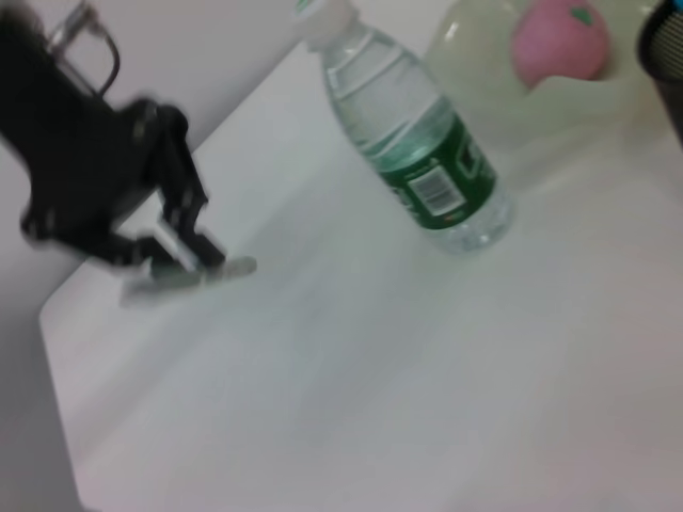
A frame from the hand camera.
distance camera the surface at <313, 401>
(in m) Leave out the unit. -> 0.408
Along the viewing direction, how far away is the surface at <336, 202>, in m? Leave out the unit. -> 0.554
What's the range from the camera to the surface at <491, 387>, in m? Leave out the unit. -> 0.336
Estimate depth: the surface at <633, 61>. (in m) Leave out the unit. -> 0.434
